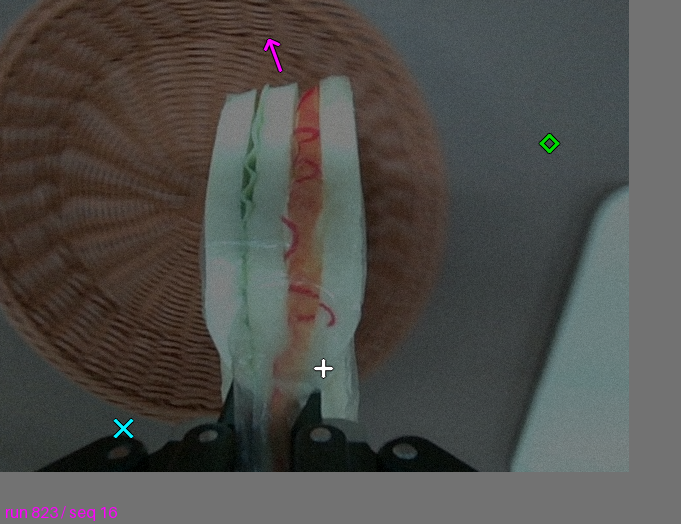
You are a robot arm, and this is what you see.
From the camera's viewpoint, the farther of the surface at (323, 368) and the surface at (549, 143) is the surface at (549, 143).
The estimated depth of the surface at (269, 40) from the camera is 31.1 centimeters.
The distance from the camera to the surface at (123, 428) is 40.7 centimeters.
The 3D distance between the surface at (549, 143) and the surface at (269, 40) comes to 19.9 centimeters.
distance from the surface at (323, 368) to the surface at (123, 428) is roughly 33.7 centimeters
